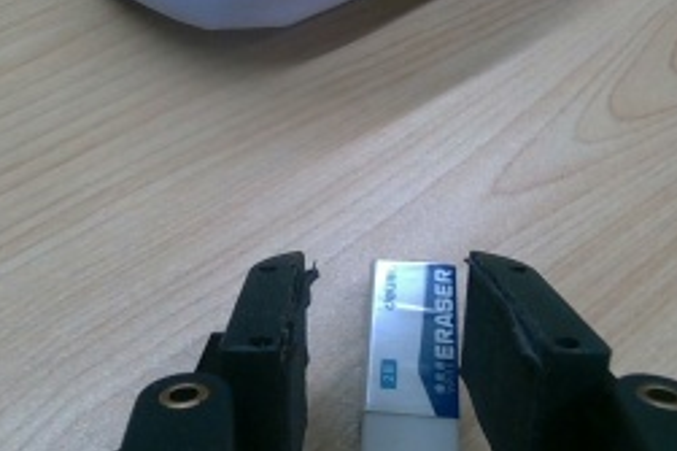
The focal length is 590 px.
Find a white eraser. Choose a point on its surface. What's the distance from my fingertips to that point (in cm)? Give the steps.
Where the fingertips would meet: at (379, 306), depth: about 11.4 cm
White eraser: at (411, 422), depth: about 9.1 cm
Forward = object depth - fingertip depth = 9.1 - 11.4 = -2.3 cm
Right of the fingertips: about 0.3 cm
Down from the fingertips: about 1.7 cm
Distance = sqrt(forward^2 + right^2 + down^2) = sqrt((-2.3)^2 + 0.3^2 + 1.7^2) = 2.9 cm
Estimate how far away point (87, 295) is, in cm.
13.1
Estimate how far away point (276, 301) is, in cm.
8.3
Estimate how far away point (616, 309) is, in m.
0.130
